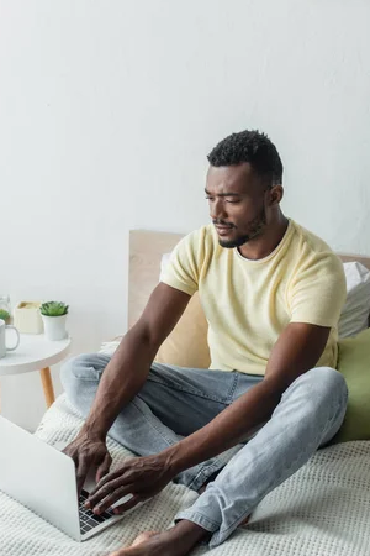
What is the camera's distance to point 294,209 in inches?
94.1

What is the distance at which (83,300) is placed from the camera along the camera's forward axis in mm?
2661

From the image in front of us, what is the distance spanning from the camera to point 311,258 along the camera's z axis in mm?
1910

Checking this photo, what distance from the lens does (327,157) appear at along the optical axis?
7.62 feet

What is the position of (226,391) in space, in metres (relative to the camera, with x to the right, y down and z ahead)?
(0.10, 0.26, 2.01)

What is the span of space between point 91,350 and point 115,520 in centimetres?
114

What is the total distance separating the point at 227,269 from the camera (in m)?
2.01

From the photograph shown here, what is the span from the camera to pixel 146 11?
7.86ft

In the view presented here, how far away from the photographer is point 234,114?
2380mm

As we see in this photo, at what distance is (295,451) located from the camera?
5.24 feet

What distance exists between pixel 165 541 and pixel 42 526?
0.25 m

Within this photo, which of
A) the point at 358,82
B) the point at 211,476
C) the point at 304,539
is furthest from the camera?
the point at 358,82

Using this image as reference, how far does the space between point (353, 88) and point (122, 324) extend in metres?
0.96

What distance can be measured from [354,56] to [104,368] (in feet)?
3.32

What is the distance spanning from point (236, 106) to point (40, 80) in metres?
0.59

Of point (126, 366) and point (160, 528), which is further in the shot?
point (126, 366)

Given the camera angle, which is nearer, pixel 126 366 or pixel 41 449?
pixel 41 449

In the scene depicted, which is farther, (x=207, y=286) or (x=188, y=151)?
(x=188, y=151)

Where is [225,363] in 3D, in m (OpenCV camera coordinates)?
(0.09, 0.20, 2.06)

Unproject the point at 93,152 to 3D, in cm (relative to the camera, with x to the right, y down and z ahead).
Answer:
(-27, -36, 254)

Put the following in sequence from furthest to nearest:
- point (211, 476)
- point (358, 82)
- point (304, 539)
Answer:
1. point (358, 82)
2. point (211, 476)
3. point (304, 539)

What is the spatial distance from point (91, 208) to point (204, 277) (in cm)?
66

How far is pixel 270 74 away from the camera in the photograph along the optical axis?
2.32 metres
